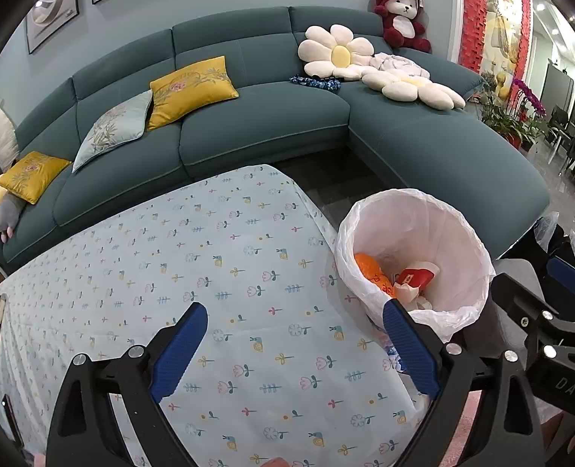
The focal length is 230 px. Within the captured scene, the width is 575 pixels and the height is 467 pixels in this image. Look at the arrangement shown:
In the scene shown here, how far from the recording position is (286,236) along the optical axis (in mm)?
356

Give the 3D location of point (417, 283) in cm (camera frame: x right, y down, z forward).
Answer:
(25.0, 9.6, 38.9)

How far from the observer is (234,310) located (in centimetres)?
28.7

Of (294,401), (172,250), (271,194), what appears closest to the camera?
(294,401)

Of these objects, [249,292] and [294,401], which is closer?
[294,401]

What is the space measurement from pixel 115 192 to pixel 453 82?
5.924 ft

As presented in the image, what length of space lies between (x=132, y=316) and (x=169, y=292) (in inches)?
3.08

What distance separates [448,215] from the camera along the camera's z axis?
0.344 metres

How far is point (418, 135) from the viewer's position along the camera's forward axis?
2.013 ft

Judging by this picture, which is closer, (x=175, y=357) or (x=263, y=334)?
(x=175, y=357)

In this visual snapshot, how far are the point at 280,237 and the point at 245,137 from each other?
0.574 meters

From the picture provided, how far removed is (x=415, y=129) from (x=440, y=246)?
463 millimetres

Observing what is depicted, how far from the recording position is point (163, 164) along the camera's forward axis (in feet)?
2.453

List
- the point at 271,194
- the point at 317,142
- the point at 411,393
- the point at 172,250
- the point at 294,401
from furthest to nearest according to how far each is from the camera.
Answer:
the point at 317,142 → the point at 271,194 → the point at 172,250 → the point at 411,393 → the point at 294,401

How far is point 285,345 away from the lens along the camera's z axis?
0.254 m

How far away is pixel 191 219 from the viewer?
400mm

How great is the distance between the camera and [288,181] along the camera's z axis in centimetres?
44.6

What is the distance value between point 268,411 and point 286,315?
4.84 inches

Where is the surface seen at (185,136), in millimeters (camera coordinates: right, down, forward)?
(-388, -366, 767)

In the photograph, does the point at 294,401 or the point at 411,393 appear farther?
the point at 411,393

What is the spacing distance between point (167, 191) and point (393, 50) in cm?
173.5

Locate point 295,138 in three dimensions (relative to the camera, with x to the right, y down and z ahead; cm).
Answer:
(3.0, -37.0, 84.9)

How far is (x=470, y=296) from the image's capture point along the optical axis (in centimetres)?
26.4
